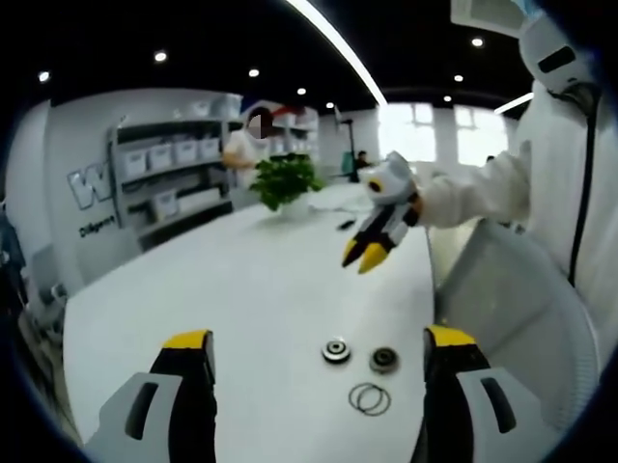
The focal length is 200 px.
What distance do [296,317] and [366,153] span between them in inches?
200.84

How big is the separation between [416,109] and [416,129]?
55.9 cm

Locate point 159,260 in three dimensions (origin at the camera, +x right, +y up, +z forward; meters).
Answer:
(-0.652, -0.100, 0.684)

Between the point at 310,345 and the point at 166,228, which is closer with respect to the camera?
the point at 310,345

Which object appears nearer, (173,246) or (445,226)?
(445,226)

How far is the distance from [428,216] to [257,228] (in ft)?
2.551

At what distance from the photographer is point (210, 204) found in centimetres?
234.1

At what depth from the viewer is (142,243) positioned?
1.855 metres

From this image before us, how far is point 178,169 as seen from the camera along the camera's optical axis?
183.2 cm

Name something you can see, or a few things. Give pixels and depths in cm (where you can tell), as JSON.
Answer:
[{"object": "plant", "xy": [284, 178], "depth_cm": 87.2}, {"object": "rubber rings", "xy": [369, 396]}]

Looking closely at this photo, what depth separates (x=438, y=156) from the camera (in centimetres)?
403.6

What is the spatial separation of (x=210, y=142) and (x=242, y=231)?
1797 mm

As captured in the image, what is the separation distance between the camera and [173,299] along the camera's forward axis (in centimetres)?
43.7

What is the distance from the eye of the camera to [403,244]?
0.615 meters

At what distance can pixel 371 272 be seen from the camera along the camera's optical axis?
0.492 meters

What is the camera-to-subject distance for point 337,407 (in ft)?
0.636

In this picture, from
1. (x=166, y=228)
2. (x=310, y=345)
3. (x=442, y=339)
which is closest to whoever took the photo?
(x=442, y=339)

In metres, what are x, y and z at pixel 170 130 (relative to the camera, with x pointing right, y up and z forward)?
(-1.729, 1.280, 1.772)
